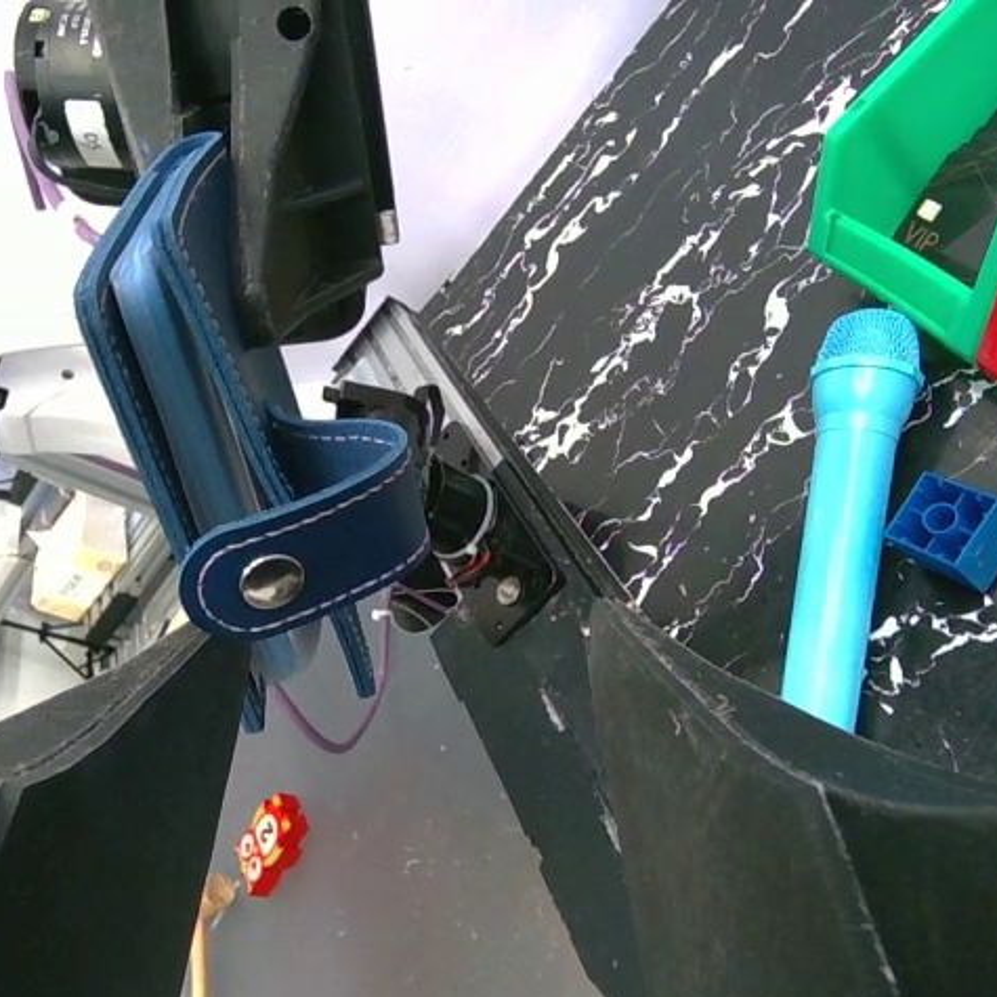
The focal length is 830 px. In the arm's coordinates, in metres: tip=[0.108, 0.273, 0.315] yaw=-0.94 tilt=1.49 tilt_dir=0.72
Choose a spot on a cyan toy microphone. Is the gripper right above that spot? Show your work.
Cyan toy microphone: at (865, 376)
Where the gripper would land: (977, 852)
Error right in the picture ≈ 0.035 m, after correcting for the viewing angle (in raw pixels, the point is left of the landing spot)
Error up in the picture ≈ 0.196 m
Picture right, in the arm's axes = (cos(yaw), sin(yaw)) = (cos(-0.94), sin(-0.94)) = (0.590, -0.808)
Picture up, in the arm's axes = (-sin(yaw), cos(yaw)) = (0.808, 0.590)
Move = error right × picture right + error up × picture up = 0.035 × (0.590, -0.808) + 0.196 × (0.808, 0.590) = (0.179, 0.087) m
Goal = tip + move = (0.108, 0.273) + (0.179, 0.087) = (0.287, 0.360) m
Length of the move = √(0.179² + 0.087²) = 0.199 m
Lined up (within 0.02 m)? 0.199 ≥ 0.02, so no
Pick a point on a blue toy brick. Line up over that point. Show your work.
Blue toy brick: at (962, 534)
Where the gripper would land: (977, 852)
Error right in the picture ≈ 0.044 m
Error up in the picture ≈ 0.110 m
Picture right, in the arm's axes = (cos(yaw), sin(yaw)) = (cos(-0.94), sin(-0.94)) = (0.590, -0.808)
Picture up, in the arm's axes = (-sin(yaw), cos(yaw)) = (0.808, 0.590)
Move = error right × picture right + error up × picture up = 0.044 × (0.590, -0.808) + 0.110 × (0.808, 0.590) = (0.115, 0.029) m
Goal = tip + move = (0.108, 0.273) + (0.115, 0.029) = (0.223, 0.302) m
Length of the move = √(0.115² + 0.029²) = 0.119 m
Lined up before the move (within 0.02 m)? 0.119 ≥ 0.02, so no
